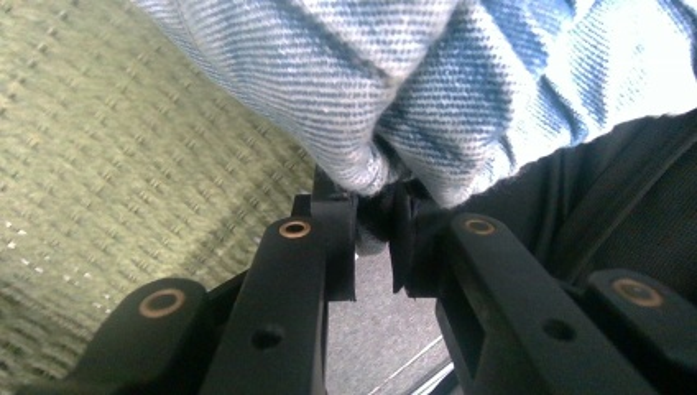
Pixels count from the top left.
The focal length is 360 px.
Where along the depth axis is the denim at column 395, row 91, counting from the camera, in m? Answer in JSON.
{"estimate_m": 0.066}
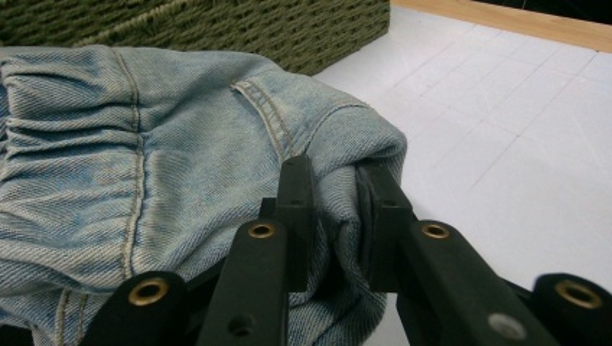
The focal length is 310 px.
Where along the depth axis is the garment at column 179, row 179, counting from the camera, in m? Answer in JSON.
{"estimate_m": 0.134}
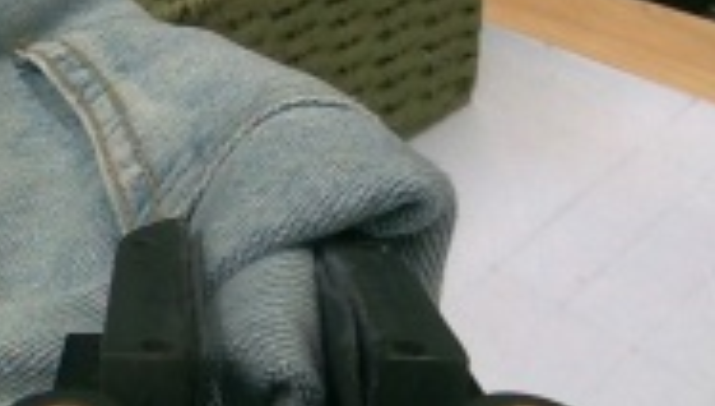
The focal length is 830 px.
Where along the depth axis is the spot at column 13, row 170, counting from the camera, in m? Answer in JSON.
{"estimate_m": 0.149}
